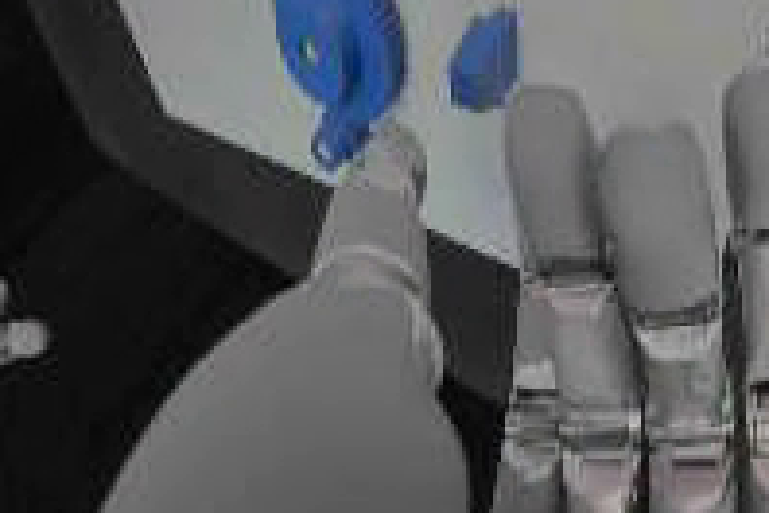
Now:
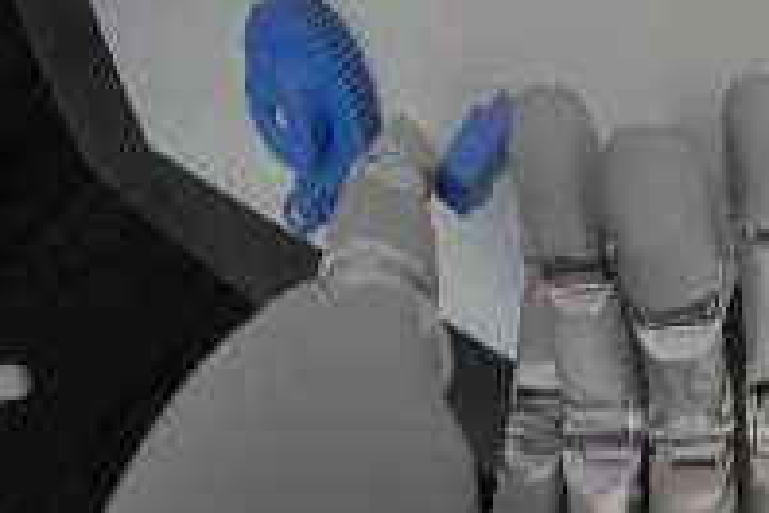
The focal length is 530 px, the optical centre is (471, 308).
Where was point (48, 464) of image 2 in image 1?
[65, 442]
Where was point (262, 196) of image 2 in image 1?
[285, 144]
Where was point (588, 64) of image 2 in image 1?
out of view
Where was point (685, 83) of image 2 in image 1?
out of view
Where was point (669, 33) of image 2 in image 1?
out of view
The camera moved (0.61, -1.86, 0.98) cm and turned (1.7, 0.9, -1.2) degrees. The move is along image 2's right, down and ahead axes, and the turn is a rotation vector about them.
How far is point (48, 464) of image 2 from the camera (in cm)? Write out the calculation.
Same point in image 1: (65, 442)
Lens distortion: too large to triangulate
Estimated depth ≈ 69.8 cm
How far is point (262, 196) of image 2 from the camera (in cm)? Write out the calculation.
Same point in image 1: (285, 144)
Lens distortion: too large to triangulate
Estimated depth ≈ 27.4 cm
